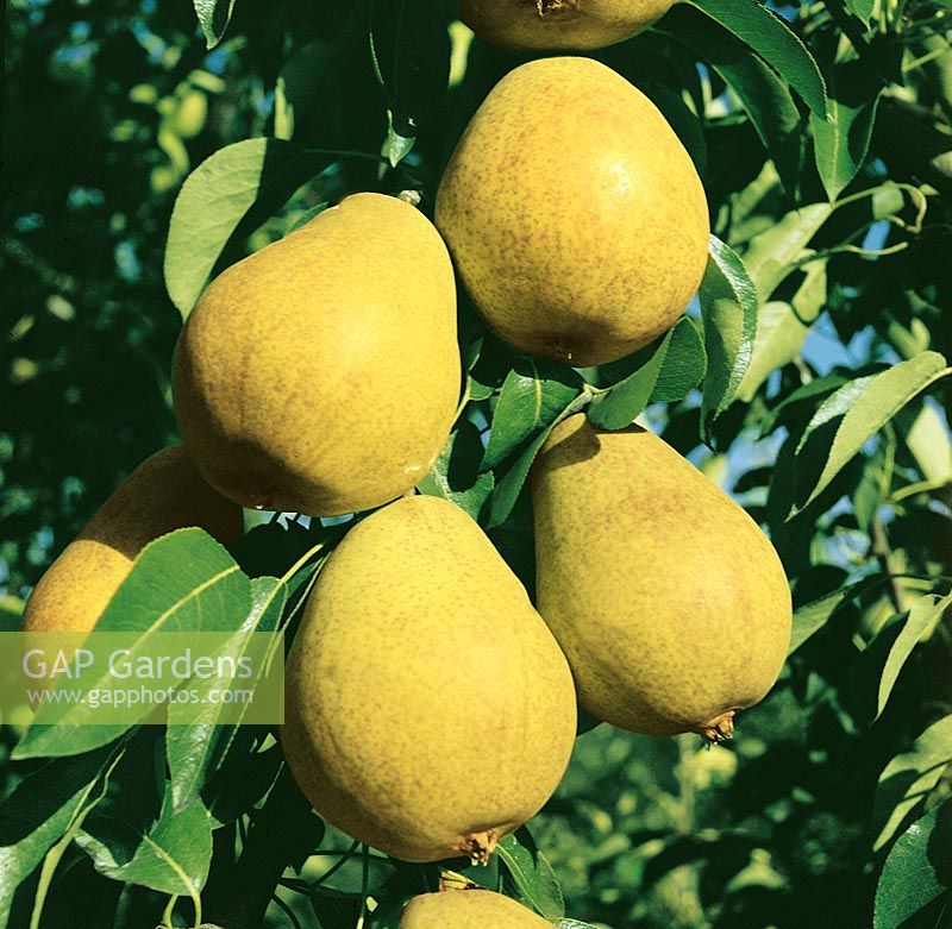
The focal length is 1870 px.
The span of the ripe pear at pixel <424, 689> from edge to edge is 6.8 cm.
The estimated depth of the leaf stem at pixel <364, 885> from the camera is 49.8 cm.
